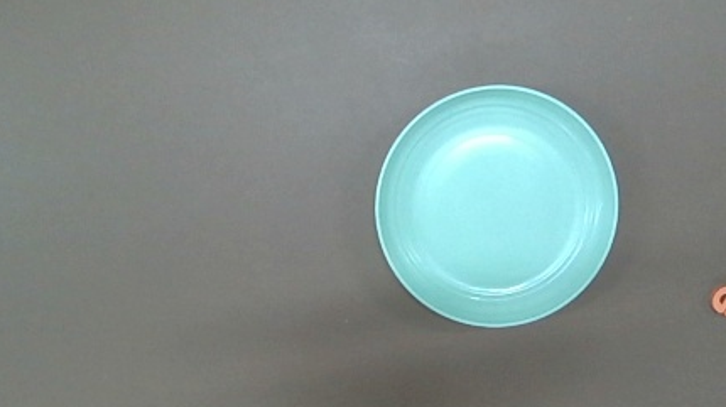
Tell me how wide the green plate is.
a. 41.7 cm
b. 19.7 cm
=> b. 19.7 cm
